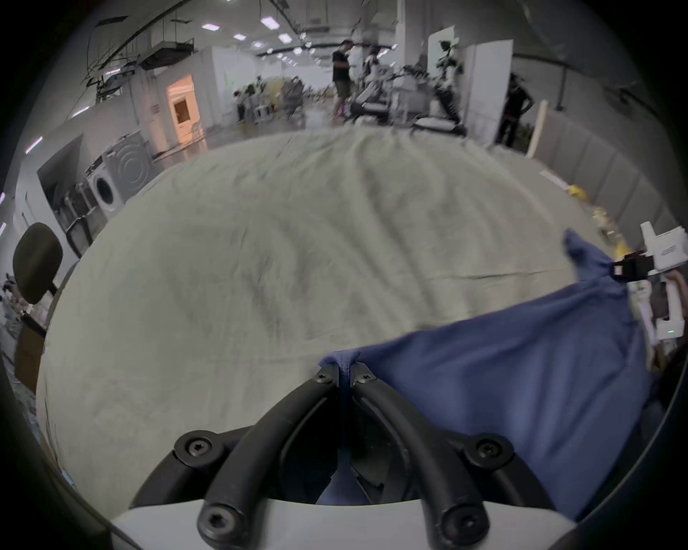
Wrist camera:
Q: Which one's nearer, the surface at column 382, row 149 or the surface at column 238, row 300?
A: The surface at column 238, row 300
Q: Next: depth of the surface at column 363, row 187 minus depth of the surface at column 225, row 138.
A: About -323.9 cm
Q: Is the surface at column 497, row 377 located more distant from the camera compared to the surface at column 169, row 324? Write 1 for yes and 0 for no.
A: 0
